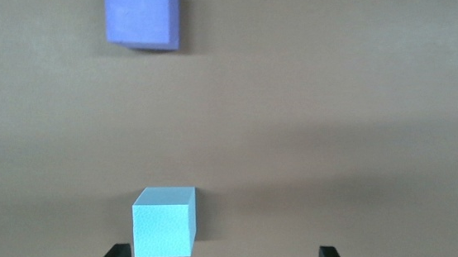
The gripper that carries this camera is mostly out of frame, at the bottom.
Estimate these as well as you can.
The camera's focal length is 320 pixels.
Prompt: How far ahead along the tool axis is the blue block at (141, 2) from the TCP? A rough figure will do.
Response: 16cm

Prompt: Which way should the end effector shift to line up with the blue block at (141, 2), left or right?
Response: left

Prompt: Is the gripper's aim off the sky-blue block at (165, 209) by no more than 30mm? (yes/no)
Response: no

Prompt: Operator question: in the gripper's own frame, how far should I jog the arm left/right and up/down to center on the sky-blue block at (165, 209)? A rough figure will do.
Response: left: 8cm / down: 4cm

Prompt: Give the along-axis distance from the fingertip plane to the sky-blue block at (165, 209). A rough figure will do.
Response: 17cm

